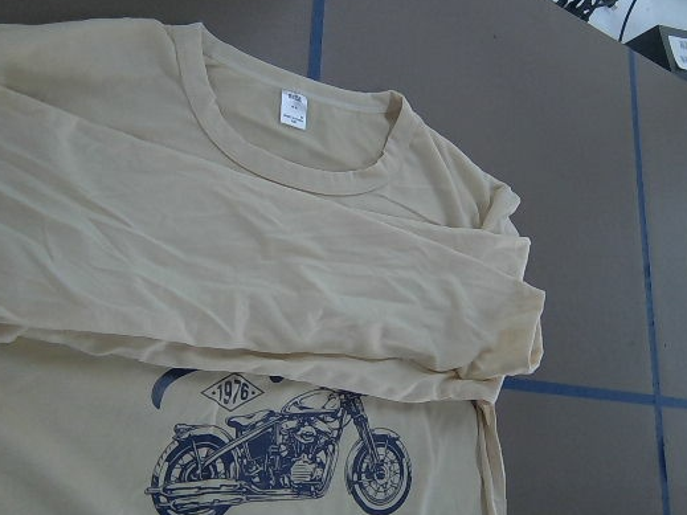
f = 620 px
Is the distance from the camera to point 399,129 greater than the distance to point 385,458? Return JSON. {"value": true}
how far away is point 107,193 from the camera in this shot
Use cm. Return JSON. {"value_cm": 35.9}
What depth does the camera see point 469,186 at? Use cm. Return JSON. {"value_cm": 51.8}
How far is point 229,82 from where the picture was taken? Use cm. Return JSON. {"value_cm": 42.0}
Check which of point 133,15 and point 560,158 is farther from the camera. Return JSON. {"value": "point 560,158"}
